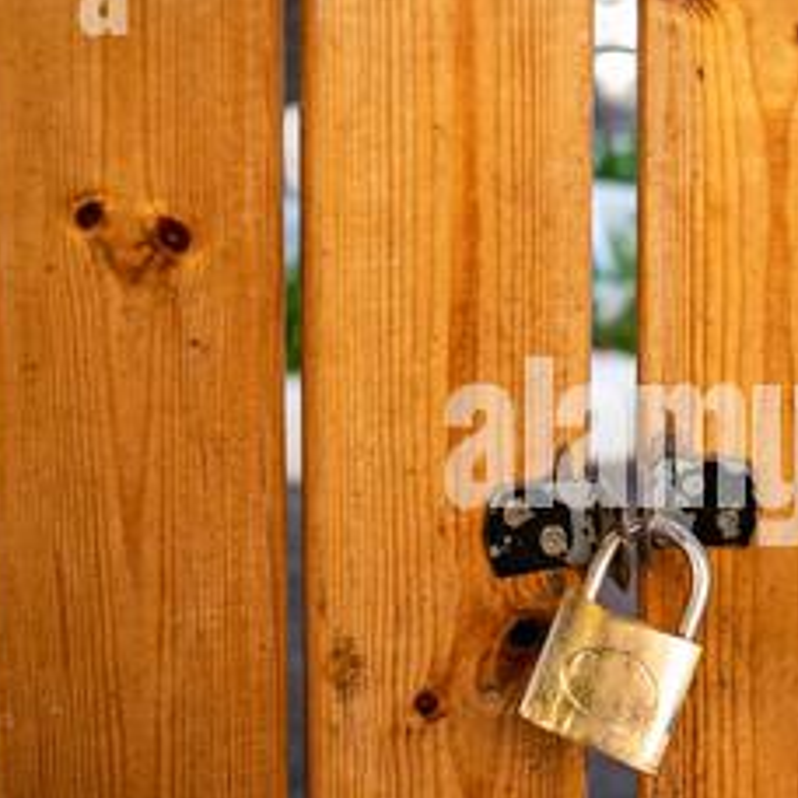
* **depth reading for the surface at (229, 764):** 79 centimetres.
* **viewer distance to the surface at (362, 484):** 77 centimetres.
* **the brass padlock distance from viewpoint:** 72 centimetres.
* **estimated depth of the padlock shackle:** 74 centimetres.
